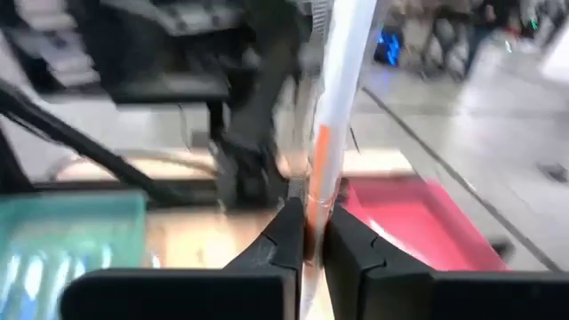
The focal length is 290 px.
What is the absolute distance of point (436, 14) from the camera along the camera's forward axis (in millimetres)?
3938

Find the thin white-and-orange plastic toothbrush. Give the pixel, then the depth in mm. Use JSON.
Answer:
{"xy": [331, 116], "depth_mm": 73}

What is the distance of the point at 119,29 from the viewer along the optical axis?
0.153 m

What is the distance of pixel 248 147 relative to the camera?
1.468 ft

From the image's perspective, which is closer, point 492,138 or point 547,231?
point 547,231

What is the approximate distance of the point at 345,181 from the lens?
596 millimetres

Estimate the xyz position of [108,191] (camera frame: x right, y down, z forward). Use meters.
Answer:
(-0.267, 0.046, 0.434)

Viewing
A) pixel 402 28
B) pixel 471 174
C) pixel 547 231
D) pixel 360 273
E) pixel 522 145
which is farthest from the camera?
pixel 402 28

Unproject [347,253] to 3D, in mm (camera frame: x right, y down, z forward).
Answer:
(15, 22, 70)

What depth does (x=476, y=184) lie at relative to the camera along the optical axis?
85.08 inches

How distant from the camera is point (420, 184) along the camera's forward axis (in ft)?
1.861

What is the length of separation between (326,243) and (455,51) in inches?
191.01

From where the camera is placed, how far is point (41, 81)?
0.512 feet

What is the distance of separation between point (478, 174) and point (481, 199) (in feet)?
1.079

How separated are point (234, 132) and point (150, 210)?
7.91 inches

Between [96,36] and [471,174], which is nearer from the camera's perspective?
[96,36]

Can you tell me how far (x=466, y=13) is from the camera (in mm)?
3778

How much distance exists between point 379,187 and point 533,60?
20.043 ft
